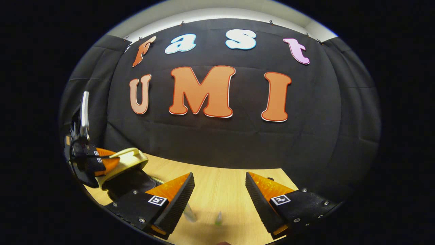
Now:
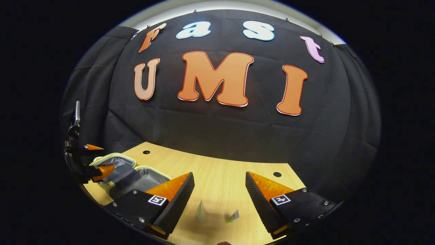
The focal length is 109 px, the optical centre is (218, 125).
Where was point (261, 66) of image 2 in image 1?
[243, 76]
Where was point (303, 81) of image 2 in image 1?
[287, 87]
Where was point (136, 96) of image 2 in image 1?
[133, 110]
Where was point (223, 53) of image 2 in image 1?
[207, 67]
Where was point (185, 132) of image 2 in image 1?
[178, 143]
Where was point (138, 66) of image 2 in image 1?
[132, 82]
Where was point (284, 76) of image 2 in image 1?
[267, 83]
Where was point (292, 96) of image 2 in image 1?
[276, 103]
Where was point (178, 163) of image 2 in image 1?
[174, 172]
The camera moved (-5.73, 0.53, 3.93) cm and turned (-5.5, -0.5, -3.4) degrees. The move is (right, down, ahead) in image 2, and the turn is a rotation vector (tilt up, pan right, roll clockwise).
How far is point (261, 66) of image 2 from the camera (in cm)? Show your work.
Match in image 1: (243, 76)
Lens distortion: too large to triangulate
Depth by eye ≈ 42.2 cm
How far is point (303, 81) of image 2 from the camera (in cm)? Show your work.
Match in image 1: (287, 87)
Lens distortion: too large to triangulate
Depth by eye ≈ 39.9 cm
